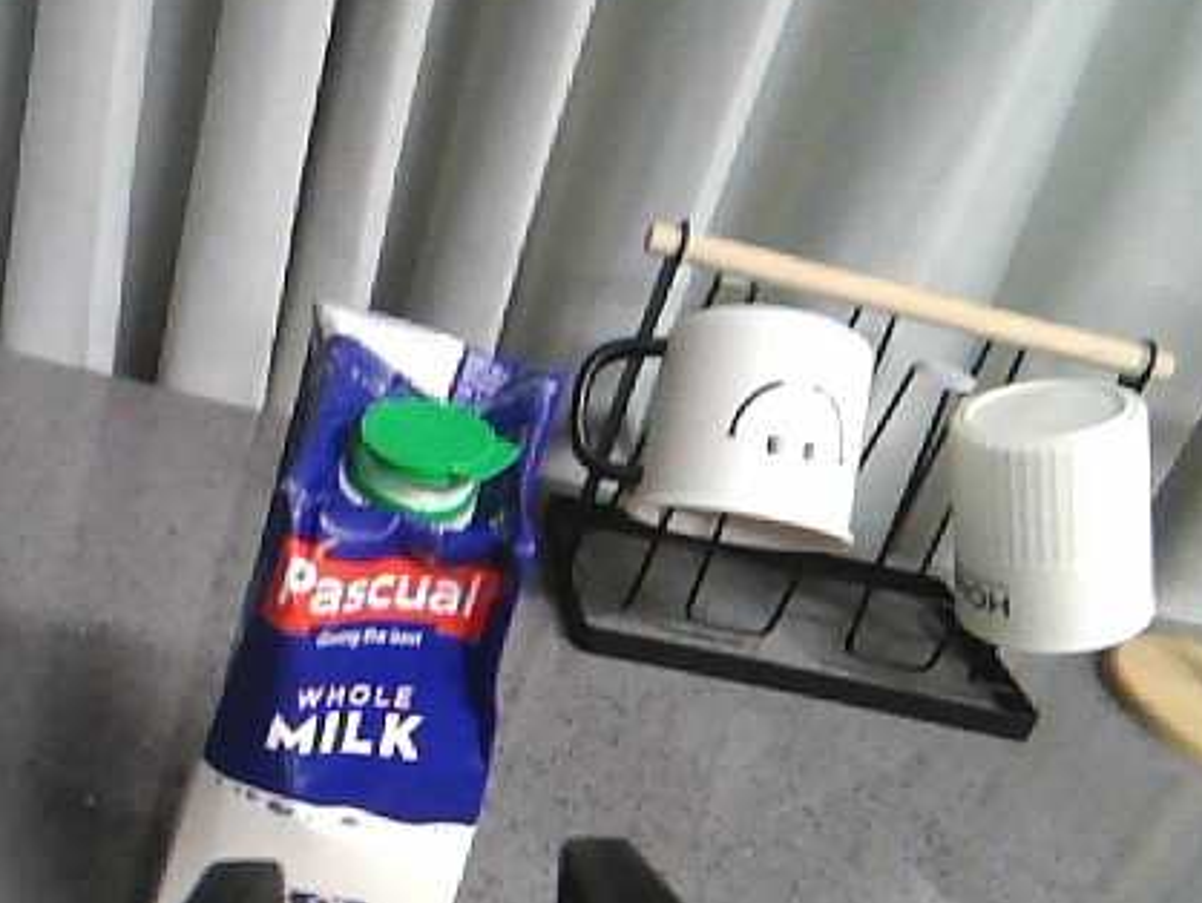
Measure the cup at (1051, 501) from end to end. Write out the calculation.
Real span ≈ 11.8 cm
Edge pixels: (1047, 380), (1056, 650)
Span in the image = √((1056 - 1047)² + (650 - 380)²) = 270 px
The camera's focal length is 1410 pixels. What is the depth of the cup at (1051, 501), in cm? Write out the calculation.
Depth = focal length × real span / span in the image = 1410 × 11.8 / 270 = 61.6 cm
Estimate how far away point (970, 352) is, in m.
0.655
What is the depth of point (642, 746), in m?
0.584
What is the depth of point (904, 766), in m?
0.627
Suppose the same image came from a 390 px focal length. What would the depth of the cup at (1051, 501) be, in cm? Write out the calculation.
Depth = focal length × real span / span in the image = 390 × 11.8 / 270 = 17.0 cm
